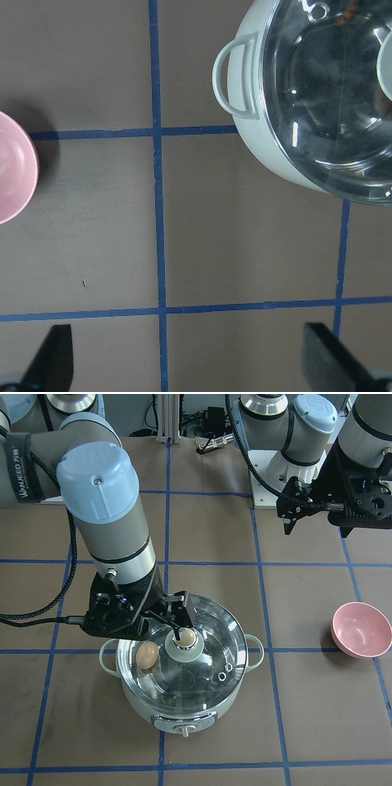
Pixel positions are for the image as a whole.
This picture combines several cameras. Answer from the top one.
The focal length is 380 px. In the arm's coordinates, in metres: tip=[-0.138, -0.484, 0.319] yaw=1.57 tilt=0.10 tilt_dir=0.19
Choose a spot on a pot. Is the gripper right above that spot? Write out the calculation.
Pot: pixel (256, 146)
Where the gripper would land: (161, 192)
Offset right in the image ≈ 0.095 m
Offset up in the image ≈ 0.061 m
Image right, in the arm's axes = (cos(yaw), sin(yaw)) = (cos(1.57), sin(1.57)) = (0.001, 1.000)
Image up, in the arm's axes = (-sin(yaw), cos(yaw)) = (-1.000, 0.001)
Move = offset right × image right + offset up × image up = 0.095 × (0.001, 1.000) + 0.061 × (-1.000, 0.001) = (-0.061, 0.095) m
Target = tip + move = (-0.138, -0.484) + (-0.061, 0.095) = (-0.199, -0.389) m
Distance to move = √((-0.061)² + 0.095²) = 0.113 m
Lined up (within 0.02 m)? 0.113 ≥ 0.02, so no
